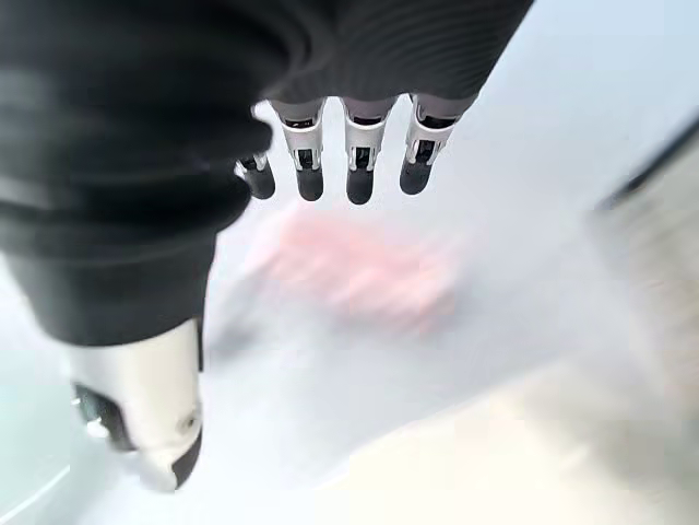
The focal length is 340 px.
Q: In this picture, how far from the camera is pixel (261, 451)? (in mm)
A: 521 mm
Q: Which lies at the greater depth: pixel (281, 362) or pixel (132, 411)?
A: pixel (281, 362)
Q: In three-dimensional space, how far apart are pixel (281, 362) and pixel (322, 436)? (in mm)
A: 138 mm
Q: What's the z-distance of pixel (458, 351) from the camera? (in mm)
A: 649 mm
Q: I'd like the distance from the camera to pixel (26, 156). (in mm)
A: 45 mm
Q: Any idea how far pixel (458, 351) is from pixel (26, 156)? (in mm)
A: 681 mm
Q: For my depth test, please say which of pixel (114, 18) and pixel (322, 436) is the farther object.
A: pixel (322, 436)
